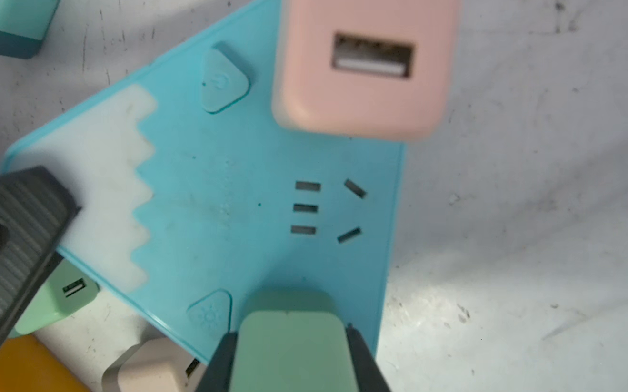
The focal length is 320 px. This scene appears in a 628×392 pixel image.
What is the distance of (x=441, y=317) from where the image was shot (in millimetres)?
140

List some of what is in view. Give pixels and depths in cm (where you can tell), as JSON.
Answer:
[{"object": "flat teal plastic power strip", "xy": [232, 194], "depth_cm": 9.6}, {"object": "mint-green cube plug", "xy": [292, 387]}]

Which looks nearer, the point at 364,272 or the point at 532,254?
the point at 364,272

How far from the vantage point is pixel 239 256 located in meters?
0.098

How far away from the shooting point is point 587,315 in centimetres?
12.8

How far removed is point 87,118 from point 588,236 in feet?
0.548

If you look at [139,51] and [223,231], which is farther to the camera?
[139,51]

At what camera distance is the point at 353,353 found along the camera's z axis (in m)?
0.084

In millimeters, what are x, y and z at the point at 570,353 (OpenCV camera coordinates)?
(93, 53, 132)

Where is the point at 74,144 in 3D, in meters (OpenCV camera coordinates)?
(-0.069, -0.014, 0.086)

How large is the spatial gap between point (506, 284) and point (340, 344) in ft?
0.280

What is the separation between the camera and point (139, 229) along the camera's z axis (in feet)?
0.304

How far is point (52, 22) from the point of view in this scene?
152 millimetres

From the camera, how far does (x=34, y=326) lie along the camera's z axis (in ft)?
0.533

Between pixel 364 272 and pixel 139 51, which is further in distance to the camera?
pixel 139 51

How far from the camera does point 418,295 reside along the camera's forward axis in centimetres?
14.0

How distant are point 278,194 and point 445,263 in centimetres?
7.6
